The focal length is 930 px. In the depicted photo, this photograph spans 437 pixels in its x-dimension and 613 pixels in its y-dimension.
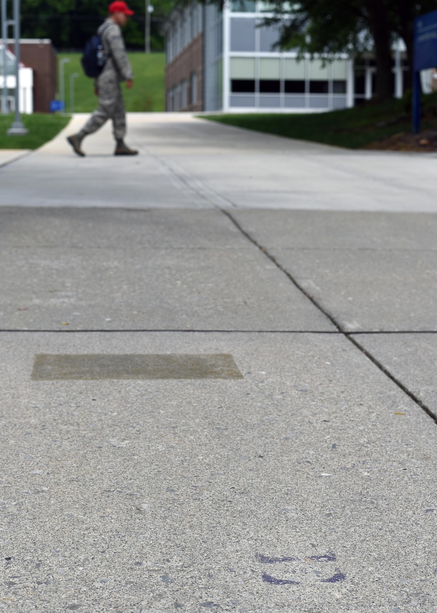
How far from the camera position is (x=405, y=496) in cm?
287

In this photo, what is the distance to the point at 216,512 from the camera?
273cm

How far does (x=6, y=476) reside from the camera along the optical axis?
2.96 m

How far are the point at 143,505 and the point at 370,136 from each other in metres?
19.8

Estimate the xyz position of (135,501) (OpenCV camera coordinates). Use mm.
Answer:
(-248, 582, 2791)

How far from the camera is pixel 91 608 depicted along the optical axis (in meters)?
2.19

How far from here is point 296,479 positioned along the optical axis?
2981 mm

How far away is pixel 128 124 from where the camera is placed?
118ft

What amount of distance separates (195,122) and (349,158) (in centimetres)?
2264

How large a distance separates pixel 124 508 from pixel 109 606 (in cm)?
54

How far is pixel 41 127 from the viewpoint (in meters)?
28.2

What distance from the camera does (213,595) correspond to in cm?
227

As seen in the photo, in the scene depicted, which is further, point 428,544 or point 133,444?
point 133,444

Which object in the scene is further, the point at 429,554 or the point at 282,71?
the point at 282,71

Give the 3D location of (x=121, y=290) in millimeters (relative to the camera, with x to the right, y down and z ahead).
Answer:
(-590, -99, 5669)

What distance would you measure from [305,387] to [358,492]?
108 cm

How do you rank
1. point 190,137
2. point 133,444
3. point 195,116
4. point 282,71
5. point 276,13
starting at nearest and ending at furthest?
point 133,444
point 190,137
point 276,13
point 195,116
point 282,71

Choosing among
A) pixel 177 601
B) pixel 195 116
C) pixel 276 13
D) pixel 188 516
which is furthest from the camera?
pixel 195 116

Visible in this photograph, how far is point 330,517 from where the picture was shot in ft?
8.89

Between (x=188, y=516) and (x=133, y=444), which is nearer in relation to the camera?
(x=188, y=516)

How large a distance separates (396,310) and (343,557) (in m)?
2.98

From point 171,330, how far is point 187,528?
228 cm

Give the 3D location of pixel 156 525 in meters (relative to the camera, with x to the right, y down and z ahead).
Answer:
(-0.18, 0.62, 2.63)
